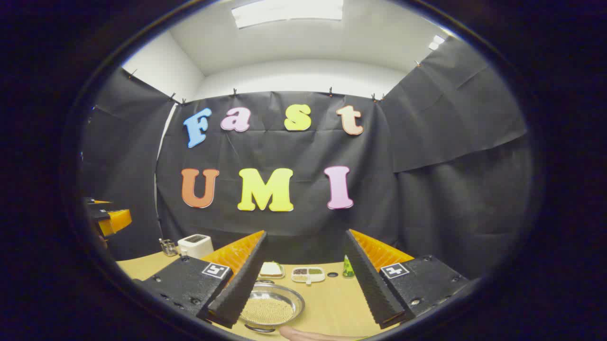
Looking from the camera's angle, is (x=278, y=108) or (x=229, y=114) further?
(x=278, y=108)

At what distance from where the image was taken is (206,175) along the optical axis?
0.88 m

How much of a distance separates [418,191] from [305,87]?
4.389ft

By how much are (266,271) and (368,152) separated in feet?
3.49

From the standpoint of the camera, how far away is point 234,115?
39.56 inches

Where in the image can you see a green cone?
[348,267]

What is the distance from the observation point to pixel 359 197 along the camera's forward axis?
96.6 centimetres

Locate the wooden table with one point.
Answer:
[332, 303]

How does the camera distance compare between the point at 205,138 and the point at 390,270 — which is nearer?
the point at 390,270

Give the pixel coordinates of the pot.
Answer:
(272,305)

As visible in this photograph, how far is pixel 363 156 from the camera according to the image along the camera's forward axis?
3.320ft

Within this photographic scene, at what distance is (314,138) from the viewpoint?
1.07 meters

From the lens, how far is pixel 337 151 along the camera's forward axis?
3.428ft

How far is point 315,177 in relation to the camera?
995 mm

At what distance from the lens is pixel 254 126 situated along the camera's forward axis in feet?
3.44

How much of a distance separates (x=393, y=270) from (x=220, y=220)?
102.8cm

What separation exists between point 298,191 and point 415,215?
0.78m

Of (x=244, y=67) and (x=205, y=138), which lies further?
(x=244, y=67)

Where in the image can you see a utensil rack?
(167, 246)

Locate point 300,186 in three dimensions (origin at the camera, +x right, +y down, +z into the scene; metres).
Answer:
(-0.023, 0.089, 0.978)

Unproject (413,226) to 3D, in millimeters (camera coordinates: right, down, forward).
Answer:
(681, 368, 720)
